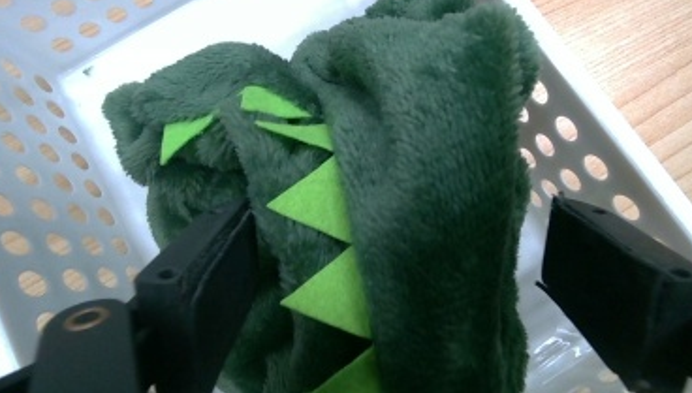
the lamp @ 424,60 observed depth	not in frame
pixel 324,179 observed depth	3.4 inches
